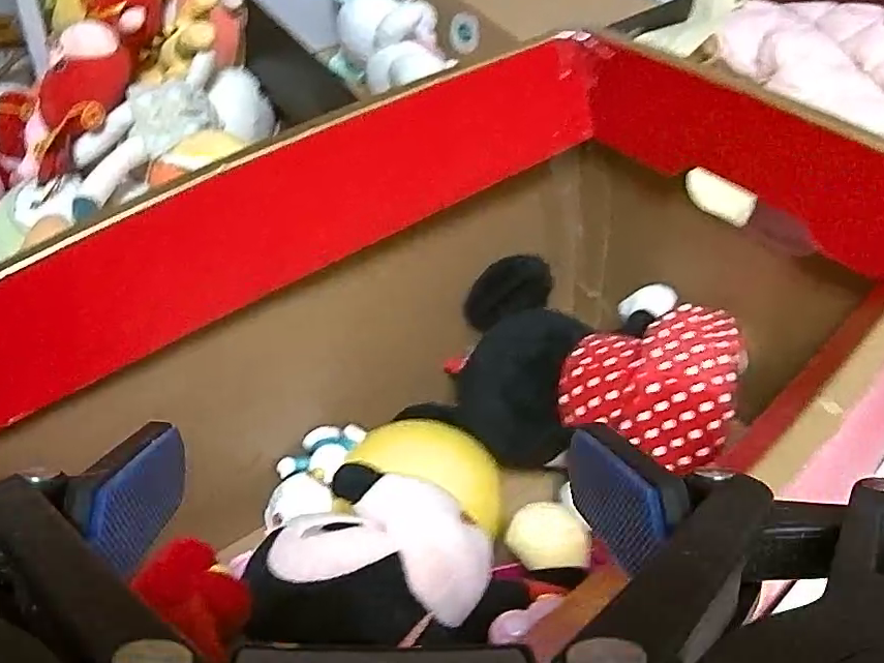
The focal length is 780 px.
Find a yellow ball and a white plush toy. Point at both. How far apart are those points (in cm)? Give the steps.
Yellow ball: pixel (426, 449), depth ≈ 42.3 cm
White plush toy: pixel (387, 29), depth ≈ 89.5 cm
Offset across the image ≈ 37.2 cm
Depth offset = 89.5 − 42.3 = 47.2 cm
Straight-line distance = √(offset across the image² + depth offset²) = √(37.2² + 47.2²) = 60.1 cm
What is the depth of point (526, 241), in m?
0.503
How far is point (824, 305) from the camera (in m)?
0.382
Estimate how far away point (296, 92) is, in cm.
88.9
